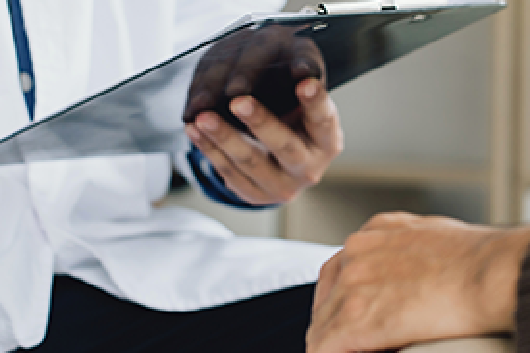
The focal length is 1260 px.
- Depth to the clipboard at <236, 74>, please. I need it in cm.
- That's 85.6 cm.
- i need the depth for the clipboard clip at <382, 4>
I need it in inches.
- 31.5 in.
